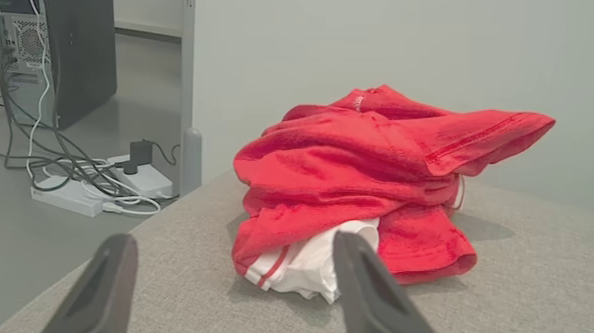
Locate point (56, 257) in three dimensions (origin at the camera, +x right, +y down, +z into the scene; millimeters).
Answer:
(-491, 185, 949)

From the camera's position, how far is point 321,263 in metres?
0.288

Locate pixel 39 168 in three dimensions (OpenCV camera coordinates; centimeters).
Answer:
(-69.6, 0.2, 127.1)

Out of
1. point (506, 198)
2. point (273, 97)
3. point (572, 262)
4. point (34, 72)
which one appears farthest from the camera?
point (34, 72)

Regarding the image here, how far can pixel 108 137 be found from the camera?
1635mm

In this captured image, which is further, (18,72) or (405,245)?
(18,72)

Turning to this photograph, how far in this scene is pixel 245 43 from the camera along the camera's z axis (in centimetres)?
88.8

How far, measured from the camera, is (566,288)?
349 mm

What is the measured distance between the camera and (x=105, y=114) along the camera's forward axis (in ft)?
6.065

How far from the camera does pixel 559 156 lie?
764 mm

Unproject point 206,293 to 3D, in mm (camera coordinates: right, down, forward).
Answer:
(-59, 84, 317)

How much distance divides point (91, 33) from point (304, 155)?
1691 mm

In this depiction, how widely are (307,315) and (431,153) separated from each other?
0.139 meters

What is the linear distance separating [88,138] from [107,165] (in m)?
0.395

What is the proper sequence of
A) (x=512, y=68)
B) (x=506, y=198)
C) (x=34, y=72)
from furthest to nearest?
(x=34, y=72), (x=512, y=68), (x=506, y=198)

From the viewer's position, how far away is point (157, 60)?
2.753m

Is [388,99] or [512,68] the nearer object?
[388,99]

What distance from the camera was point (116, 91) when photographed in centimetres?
210.1

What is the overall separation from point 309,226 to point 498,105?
0.565 metres

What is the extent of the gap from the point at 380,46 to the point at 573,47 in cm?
26.2

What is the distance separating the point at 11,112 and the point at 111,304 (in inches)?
68.75

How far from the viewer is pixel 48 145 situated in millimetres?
1477
